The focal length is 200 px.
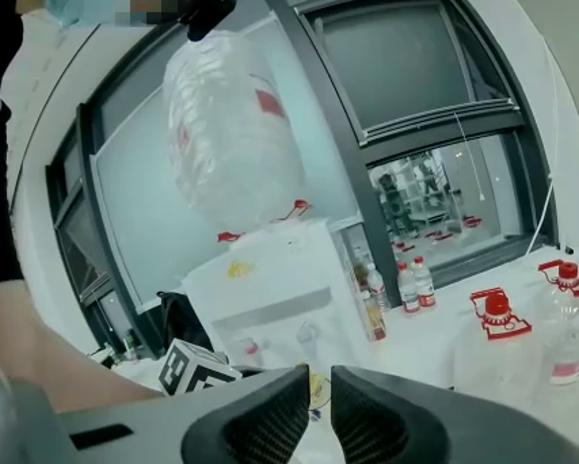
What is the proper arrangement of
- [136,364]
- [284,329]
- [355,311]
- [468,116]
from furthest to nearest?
[136,364], [468,116], [284,329], [355,311]

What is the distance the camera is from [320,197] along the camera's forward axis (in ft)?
3.20

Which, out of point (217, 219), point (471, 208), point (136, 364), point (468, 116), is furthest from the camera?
point (136, 364)

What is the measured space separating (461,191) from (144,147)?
2215 millimetres

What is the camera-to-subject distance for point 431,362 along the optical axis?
17.95 inches

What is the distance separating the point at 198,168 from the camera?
37.9cm

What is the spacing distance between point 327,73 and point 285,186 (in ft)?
2.62

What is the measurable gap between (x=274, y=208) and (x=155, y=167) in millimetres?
1223

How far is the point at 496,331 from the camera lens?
31.8cm

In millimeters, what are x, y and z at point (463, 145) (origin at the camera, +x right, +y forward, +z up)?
(1168, 1093, 645)

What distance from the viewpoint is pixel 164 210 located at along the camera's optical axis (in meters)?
1.22

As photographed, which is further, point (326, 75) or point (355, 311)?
point (326, 75)

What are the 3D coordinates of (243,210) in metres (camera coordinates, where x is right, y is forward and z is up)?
(-0.088, 0.391, 0.041)

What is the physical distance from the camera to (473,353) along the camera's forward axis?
0.36m

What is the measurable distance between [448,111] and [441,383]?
109.8 cm

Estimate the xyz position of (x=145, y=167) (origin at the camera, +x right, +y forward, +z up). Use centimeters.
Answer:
(-96.1, 124.3, 44.8)

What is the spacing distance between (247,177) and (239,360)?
13.99 inches

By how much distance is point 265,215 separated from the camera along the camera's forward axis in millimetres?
408

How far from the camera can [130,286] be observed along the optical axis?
54.22 inches

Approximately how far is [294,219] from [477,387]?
0.63 meters

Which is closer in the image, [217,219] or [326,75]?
[217,219]

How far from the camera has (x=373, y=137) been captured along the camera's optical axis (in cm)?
82.7

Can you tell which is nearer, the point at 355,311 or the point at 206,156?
the point at 355,311
